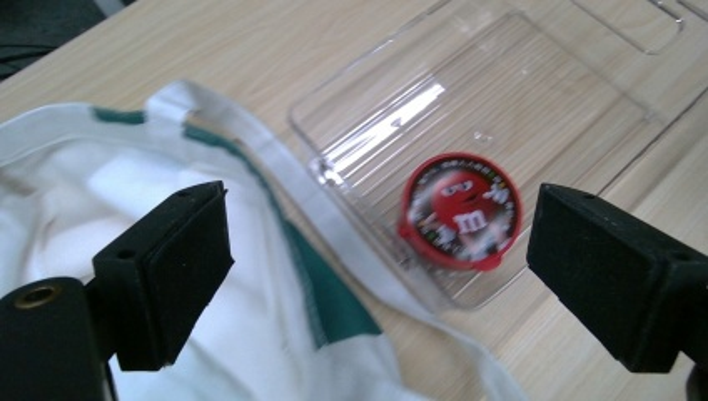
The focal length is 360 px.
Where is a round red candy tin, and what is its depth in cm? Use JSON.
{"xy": [461, 218], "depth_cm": 19.0}
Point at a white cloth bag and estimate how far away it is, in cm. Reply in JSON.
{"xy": [288, 343], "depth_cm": 18.5}
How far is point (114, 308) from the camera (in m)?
0.066
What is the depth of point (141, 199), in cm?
23.6
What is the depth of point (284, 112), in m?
0.310
